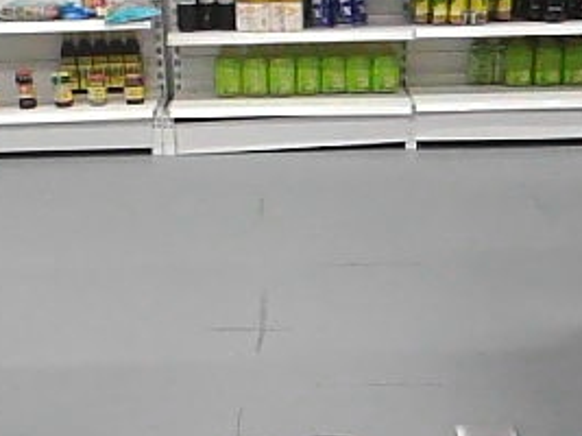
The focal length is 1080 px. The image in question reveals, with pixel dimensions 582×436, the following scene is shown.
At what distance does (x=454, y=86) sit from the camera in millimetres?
4184

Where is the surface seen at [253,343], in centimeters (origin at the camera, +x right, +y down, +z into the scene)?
(-8.5, 28.3, 241.5)

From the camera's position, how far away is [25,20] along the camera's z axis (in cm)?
394.3

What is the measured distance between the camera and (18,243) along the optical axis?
309.2cm

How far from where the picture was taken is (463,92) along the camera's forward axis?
13.493ft

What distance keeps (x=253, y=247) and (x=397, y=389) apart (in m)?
0.923

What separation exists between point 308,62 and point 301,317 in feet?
5.624

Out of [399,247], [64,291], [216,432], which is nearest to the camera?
[216,432]

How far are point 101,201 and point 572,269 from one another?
150.1 centimetres

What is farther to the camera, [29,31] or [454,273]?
[29,31]

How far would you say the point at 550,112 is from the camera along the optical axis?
3.926 m

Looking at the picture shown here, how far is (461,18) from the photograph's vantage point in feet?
12.992

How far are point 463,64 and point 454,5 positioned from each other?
0.301 metres

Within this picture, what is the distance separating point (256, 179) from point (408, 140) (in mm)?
657

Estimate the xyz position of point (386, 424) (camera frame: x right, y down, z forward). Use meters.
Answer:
(0.183, 0.396, 2.057)

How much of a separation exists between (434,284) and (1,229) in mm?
1322

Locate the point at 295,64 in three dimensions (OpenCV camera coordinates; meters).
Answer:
(0.014, -0.577, 4.061)

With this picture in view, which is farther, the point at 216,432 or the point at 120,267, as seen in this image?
the point at 120,267

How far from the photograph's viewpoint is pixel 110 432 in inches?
80.61

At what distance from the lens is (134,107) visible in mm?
3993

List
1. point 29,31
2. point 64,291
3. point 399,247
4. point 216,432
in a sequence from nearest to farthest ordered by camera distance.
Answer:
1. point 216,432
2. point 64,291
3. point 399,247
4. point 29,31

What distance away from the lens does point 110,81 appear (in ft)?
13.180
